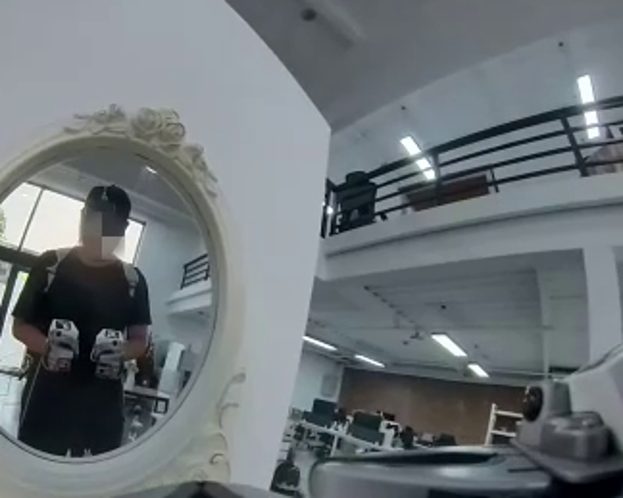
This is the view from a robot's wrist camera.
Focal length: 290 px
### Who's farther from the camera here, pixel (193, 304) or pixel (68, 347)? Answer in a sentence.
I'd go with pixel (193, 304).

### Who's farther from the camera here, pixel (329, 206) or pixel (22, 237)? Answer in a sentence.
I'd go with pixel (329, 206).

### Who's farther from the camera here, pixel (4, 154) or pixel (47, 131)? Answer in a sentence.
I'd go with pixel (47, 131).

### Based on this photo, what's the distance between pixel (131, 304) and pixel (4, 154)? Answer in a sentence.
That's roughly 32.8 cm.

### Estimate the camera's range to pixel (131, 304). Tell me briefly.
Close to 42.6 cm.

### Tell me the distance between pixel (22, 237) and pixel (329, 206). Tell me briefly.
357.6 cm or so.

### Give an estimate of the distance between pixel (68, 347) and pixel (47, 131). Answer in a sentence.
That's roughly 36.3 cm.

